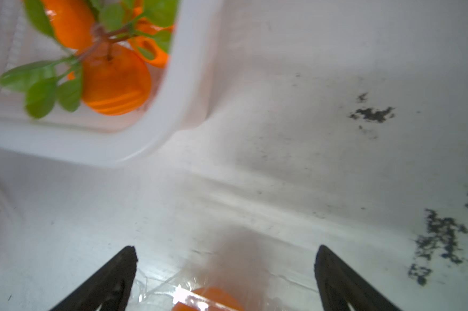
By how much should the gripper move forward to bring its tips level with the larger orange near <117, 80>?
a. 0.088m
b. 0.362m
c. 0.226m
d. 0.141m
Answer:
a
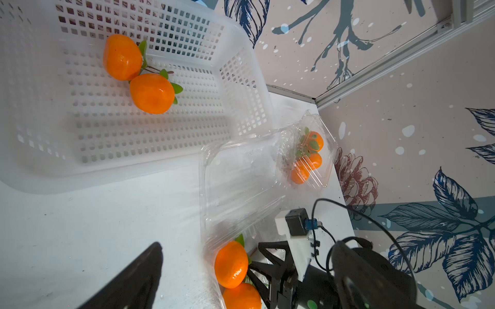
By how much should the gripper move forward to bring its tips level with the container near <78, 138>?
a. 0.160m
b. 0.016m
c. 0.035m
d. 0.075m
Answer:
a
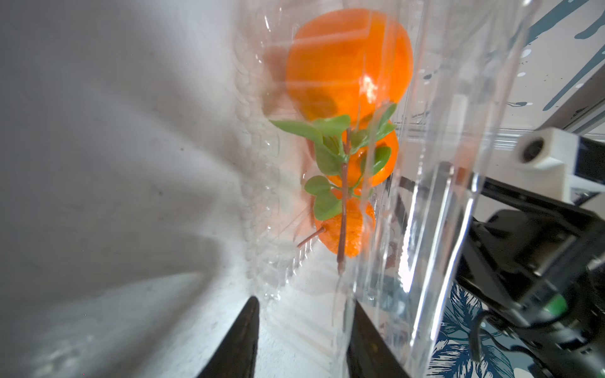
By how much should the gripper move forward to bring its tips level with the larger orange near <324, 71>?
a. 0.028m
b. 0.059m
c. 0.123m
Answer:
a
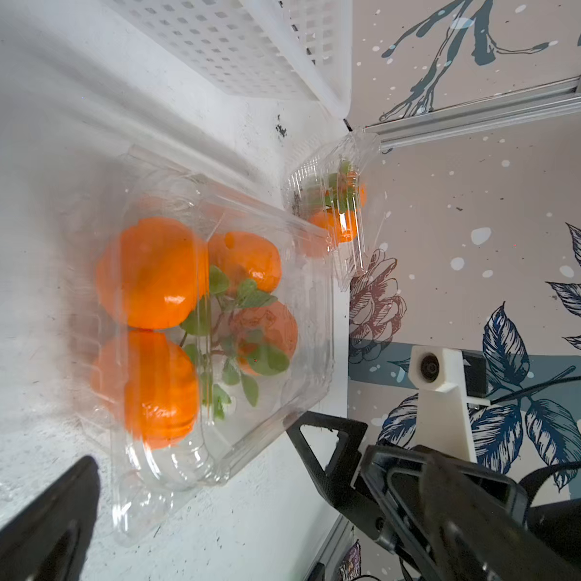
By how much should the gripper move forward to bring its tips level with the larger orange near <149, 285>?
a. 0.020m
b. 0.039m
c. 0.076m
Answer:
c
